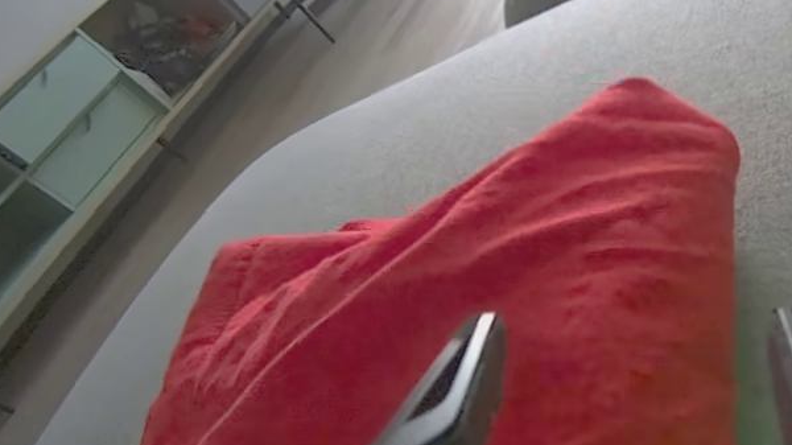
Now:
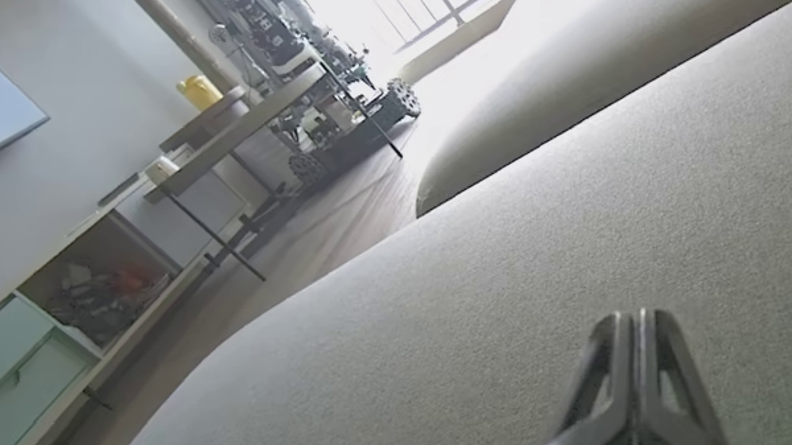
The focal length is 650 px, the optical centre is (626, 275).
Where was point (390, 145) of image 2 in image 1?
out of view
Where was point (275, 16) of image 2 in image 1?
out of view
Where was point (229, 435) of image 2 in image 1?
hidden
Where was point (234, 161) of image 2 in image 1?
out of view
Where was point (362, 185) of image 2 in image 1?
out of view
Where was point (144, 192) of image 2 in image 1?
out of view
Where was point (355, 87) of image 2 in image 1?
out of view
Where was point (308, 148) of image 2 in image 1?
out of view
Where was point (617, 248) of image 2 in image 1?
out of view
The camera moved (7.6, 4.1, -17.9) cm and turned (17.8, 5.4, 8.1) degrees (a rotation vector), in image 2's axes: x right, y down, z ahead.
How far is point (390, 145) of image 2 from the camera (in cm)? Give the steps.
In image 1: out of view, so can't triangulate
Estimated depth ≈ 289.0 cm
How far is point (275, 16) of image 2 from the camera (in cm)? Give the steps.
In image 1: out of view, so can't triangulate
Estimated depth ≈ 288.3 cm
